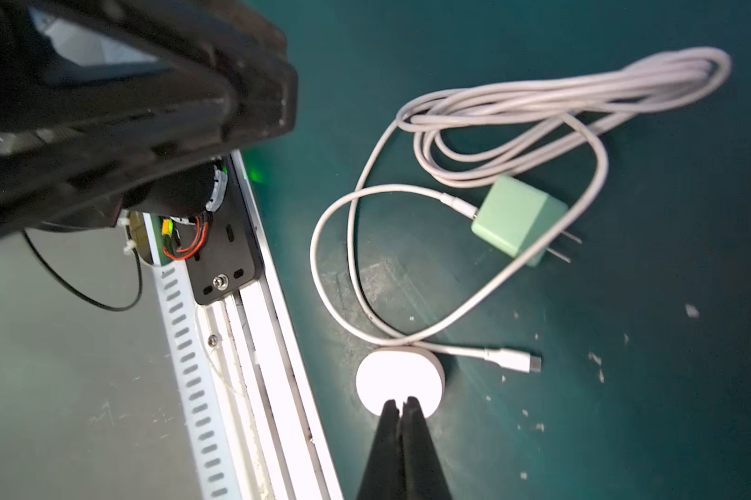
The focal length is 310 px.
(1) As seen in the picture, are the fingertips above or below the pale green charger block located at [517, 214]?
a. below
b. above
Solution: a
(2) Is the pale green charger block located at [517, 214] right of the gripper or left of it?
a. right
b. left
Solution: a
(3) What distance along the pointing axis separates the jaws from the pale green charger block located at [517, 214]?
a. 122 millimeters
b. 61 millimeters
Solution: a
